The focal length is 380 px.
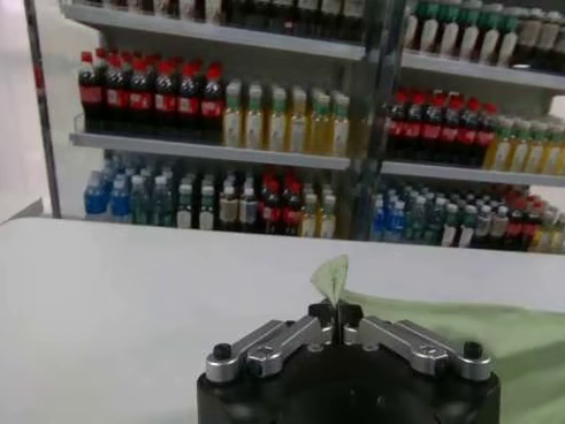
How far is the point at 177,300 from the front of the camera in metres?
0.376

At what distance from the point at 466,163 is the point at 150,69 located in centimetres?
114.6

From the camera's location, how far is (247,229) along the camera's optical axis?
1382 millimetres

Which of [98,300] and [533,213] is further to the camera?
[533,213]

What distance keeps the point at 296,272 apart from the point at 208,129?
94.7cm

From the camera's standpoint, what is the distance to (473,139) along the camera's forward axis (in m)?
1.335

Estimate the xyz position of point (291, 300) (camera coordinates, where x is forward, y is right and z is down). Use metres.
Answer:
(0.392, 0.010, 0.091)

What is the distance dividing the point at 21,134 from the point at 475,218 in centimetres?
207.9

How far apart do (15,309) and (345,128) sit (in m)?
1.107

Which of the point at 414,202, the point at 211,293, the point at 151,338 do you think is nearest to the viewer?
the point at 151,338

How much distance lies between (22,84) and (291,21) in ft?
4.425

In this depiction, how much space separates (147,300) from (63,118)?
1.284 metres

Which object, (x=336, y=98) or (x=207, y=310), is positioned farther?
(x=336, y=98)

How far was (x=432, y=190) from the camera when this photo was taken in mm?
1569

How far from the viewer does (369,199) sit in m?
1.256

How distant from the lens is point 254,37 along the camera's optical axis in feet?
3.837

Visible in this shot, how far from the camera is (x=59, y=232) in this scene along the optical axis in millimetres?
470

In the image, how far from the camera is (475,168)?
136.3 cm

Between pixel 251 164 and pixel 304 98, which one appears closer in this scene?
pixel 304 98

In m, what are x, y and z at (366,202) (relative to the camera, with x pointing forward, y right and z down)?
(1.267, 0.286, -0.032)

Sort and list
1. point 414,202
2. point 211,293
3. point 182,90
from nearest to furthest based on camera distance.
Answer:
point 211,293 → point 182,90 → point 414,202

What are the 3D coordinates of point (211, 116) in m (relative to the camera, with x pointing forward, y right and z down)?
(1.255, -0.227, -0.306)

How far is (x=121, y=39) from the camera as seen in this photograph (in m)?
1.456
